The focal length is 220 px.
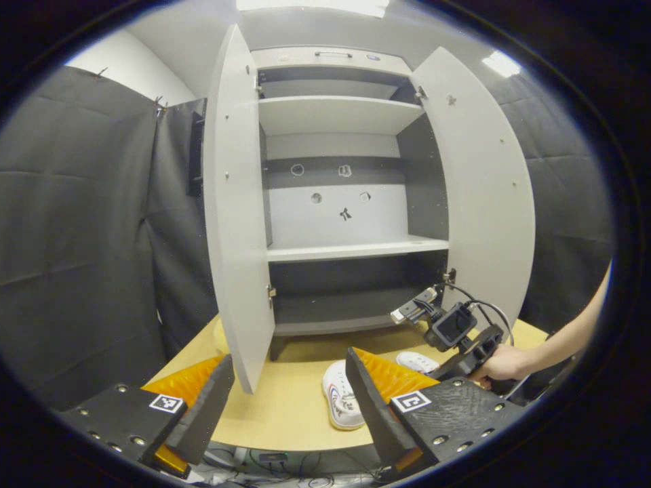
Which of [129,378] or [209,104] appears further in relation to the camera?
[129,378]

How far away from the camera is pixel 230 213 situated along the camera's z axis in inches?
9.19

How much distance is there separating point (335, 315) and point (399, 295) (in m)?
0.227

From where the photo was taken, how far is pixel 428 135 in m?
0.500

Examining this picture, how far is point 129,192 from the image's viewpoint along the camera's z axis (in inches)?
24.71

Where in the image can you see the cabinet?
(337,230)

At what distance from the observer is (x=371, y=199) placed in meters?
0.723

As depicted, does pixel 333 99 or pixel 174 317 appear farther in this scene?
pixel 174 317

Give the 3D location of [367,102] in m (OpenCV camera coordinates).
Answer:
(0.138, -0.435, 0.465)

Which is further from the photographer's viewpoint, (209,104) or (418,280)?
(418,280)

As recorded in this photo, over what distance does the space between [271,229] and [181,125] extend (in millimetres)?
866

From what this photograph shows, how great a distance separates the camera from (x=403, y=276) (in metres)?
0.798

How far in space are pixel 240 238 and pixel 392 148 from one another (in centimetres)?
68.5

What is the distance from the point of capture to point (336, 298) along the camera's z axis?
26.48 inches

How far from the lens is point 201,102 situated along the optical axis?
0.808 m

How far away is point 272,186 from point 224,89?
0.478m

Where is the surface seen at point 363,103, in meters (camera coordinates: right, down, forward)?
(0.129, -0.434, 0.473)

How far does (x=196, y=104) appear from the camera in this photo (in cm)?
80.1
